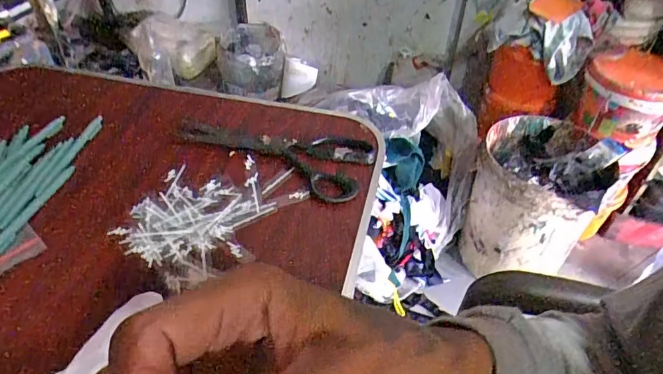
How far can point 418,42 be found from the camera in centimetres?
127.7

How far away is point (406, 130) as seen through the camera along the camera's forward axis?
3.499 feet

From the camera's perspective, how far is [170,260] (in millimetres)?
456

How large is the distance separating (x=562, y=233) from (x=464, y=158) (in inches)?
11.47

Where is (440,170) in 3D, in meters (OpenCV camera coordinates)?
(0.272, -0.042, 1.172)

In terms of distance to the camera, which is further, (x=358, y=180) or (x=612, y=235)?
(x=612, y=235)

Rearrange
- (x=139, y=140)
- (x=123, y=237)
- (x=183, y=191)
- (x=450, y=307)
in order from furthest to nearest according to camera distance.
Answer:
(x=450, y=307)
(x=139, y=140)
(x=183, y=191)
(x=123, y=237)

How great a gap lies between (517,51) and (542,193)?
1.131 ft

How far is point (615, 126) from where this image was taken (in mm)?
1023

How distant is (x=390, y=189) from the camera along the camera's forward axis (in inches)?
44.52

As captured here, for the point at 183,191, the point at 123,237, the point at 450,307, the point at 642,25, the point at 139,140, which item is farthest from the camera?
the point at 450,307

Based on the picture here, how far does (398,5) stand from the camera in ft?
3.690

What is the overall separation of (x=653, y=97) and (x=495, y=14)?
384 millimetres

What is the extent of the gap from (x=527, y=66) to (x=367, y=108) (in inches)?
15.12

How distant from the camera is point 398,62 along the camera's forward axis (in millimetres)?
1254

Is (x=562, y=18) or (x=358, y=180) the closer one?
(x=358, y=180)

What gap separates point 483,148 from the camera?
3.603 feet

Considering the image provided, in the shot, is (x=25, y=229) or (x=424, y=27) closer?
(x=25, y=229)

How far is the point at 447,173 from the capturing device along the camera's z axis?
1.190 meters

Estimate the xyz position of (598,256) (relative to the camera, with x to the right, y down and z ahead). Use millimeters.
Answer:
(718, 187, 1268)

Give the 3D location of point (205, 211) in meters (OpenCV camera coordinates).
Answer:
(-0.135, 0.027, 0.507)

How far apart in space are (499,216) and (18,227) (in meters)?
0.908

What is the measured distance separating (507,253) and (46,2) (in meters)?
1.075
